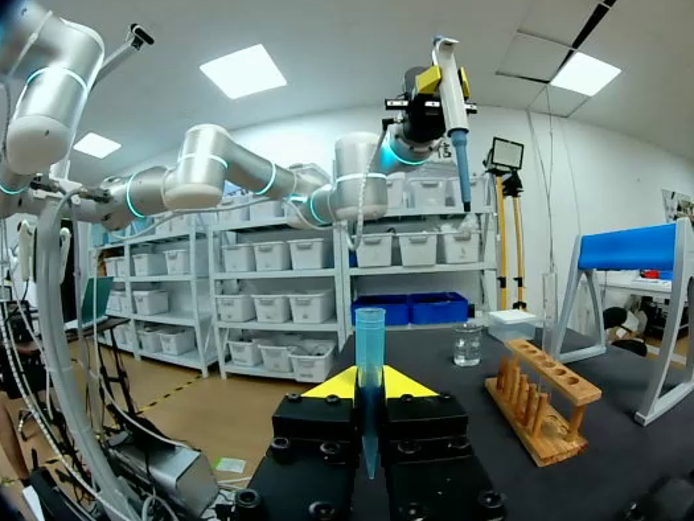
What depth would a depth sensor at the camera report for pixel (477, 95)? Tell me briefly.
Somewhere near 7 feet.

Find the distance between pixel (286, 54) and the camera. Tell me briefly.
The depth is 6 feet.

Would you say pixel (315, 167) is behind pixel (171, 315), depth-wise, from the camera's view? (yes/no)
No

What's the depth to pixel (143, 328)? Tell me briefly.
The depth is 9 feet.

